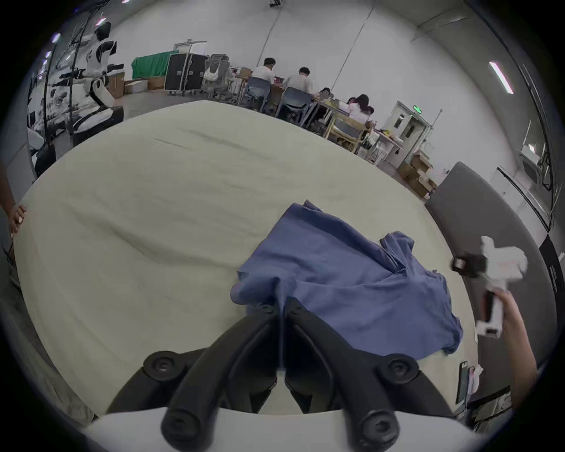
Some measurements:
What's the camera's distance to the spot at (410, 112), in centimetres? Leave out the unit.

358

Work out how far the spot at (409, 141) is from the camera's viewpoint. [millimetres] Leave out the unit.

4409

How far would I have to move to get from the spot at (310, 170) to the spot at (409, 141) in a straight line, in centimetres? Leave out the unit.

657

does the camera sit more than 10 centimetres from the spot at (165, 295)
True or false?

true

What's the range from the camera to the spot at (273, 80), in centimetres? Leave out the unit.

226

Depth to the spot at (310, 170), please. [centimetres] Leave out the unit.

57

